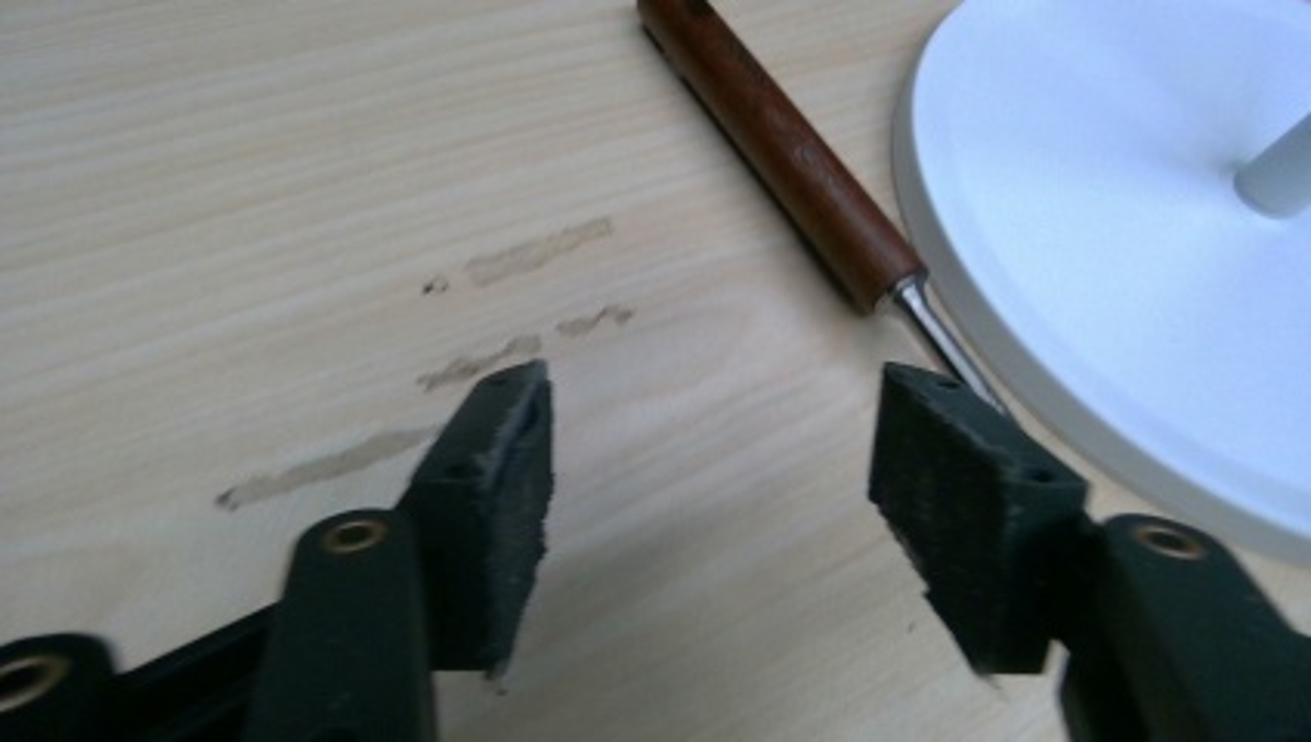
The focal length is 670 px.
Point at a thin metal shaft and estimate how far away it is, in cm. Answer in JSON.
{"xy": [907, 292], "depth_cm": 15.4}
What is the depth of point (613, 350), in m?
0.16
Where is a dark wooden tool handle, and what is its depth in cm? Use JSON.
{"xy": [848, 230], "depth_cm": 15.9}
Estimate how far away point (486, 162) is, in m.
0.18
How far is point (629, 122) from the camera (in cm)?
19.0
